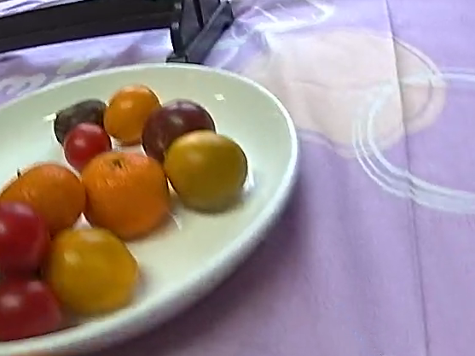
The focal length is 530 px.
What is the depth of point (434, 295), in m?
0.21
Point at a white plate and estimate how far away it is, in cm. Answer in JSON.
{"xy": [168, 256], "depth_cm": 24.9}
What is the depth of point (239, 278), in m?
0.24
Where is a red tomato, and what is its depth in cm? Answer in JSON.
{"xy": [21, 310], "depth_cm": 18.8}
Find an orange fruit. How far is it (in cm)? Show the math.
Position in the image: (125, 187)
Endpoints: (120, 152), (132, 238)
Size in the image = √((132 − 120)² + (238 − 152)²) = 87 px
True size ≈ 4.2 cm
Distance from the camera = focal length × true size / size in the image = 530 × 4.2 / 87 = 25.6 cm
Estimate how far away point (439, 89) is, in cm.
31.9
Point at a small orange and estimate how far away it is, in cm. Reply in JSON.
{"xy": [45, 187], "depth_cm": 22.2}
